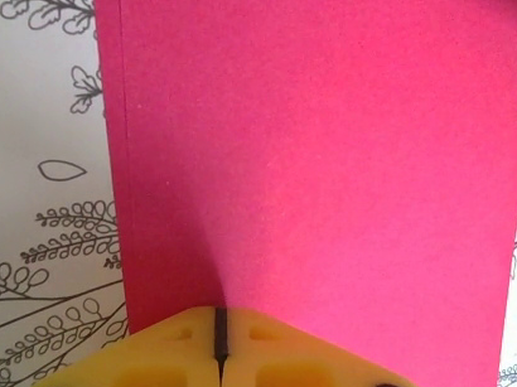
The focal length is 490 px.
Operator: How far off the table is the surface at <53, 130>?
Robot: approx. 0.0 centimeters
